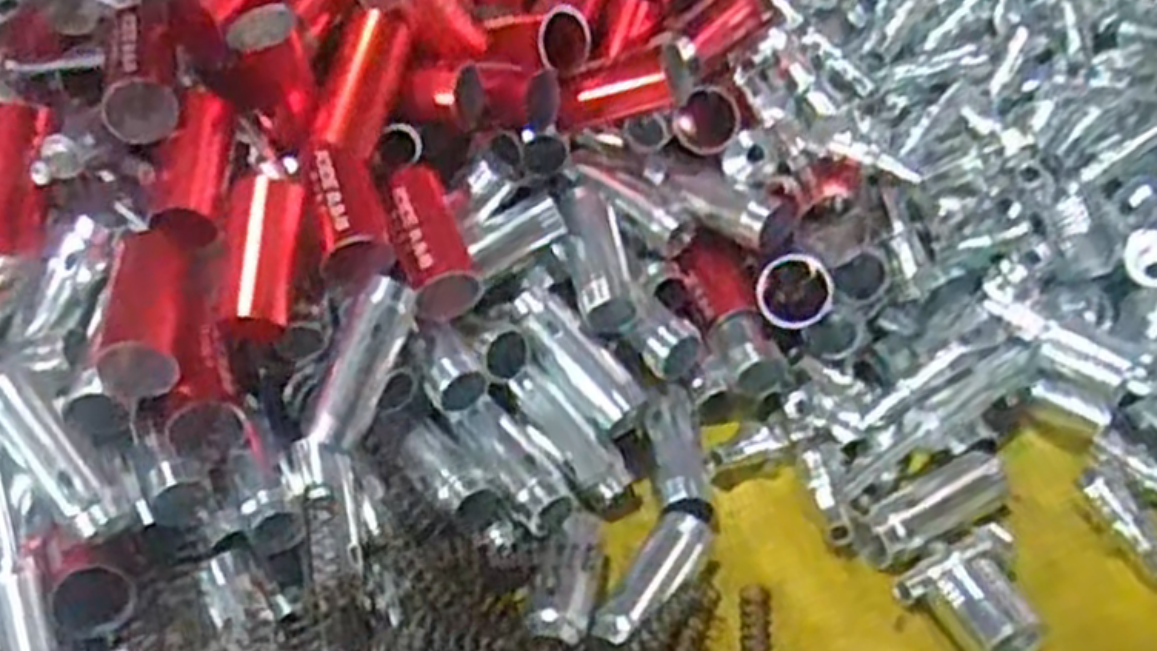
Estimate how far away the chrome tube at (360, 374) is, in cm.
46.3
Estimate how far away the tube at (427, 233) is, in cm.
49.5
